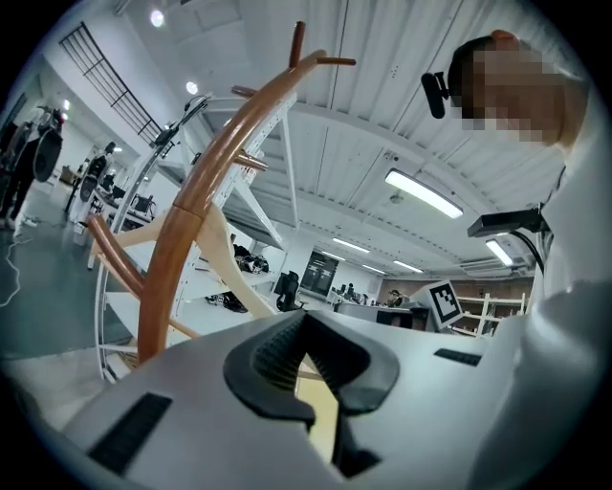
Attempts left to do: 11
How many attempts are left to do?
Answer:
11 attempts
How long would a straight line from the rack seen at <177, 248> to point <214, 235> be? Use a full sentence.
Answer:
A string stretched from the rack seen at <177, 248> to point <214, 235> would measure 4.1 centimetres.
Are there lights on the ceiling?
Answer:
Yes, there are lights on the ceiling.
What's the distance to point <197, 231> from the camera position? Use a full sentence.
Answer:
From the look of it, point <197, 231> is 12.9 centimetres from the camera.
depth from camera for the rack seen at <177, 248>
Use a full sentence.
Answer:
In this image, the depth of the rack seen at <177, 248> is roughly 10.9 centimetres.
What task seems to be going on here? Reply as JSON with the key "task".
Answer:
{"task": "using a gripper near a wooden stand with pegs"}
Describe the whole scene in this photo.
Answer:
A wide fisheye view shows a large indoor workspace with a white ceiling and bright strip lights. A black gripper is at the bottom, a curved brown wooden stand with pegs rises on the left, and a person with a blurred face is at the upper right. Desks, equipment and other people can be seen in the background.
